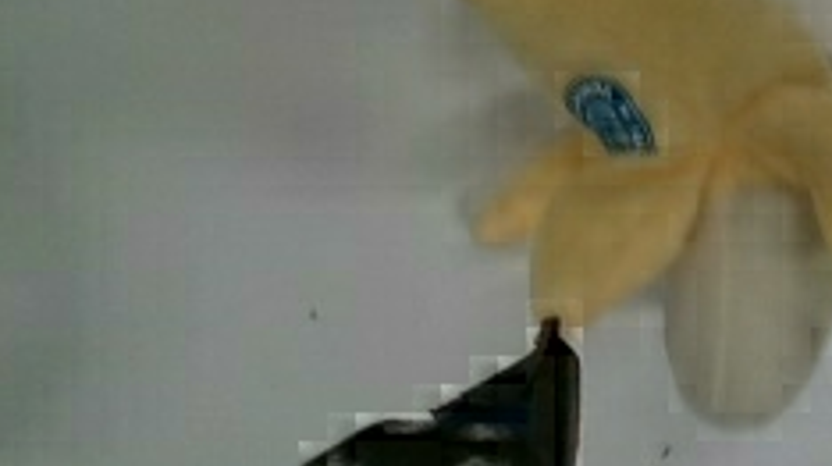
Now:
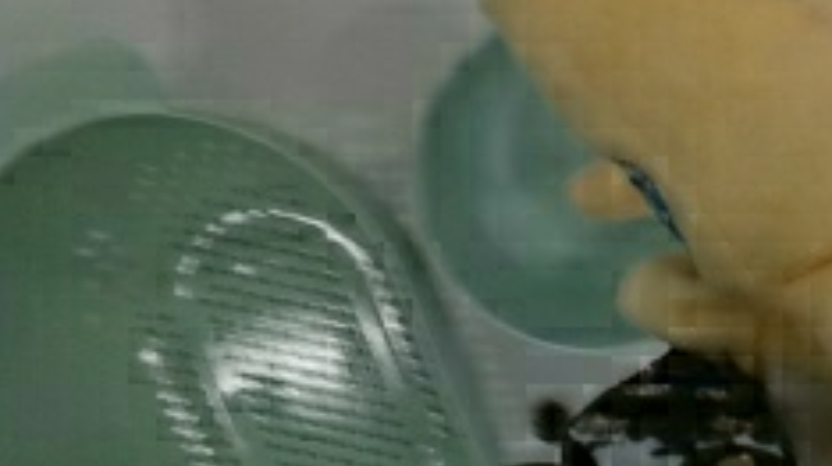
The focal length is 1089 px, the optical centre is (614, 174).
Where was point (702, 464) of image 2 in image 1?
on the gripper
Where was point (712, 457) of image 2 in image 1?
on the gripper
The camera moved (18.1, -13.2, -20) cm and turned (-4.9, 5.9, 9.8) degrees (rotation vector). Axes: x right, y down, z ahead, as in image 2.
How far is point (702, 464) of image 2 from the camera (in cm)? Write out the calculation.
Same point in image 1: it moves with the camera, so can't triangulate
Estimated depth ≈ 11.3 cm
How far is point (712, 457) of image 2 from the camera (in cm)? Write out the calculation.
Same point in image 1: it moves with the camera, so can't triangulate
Estimated depth ≈ 11.4 cm
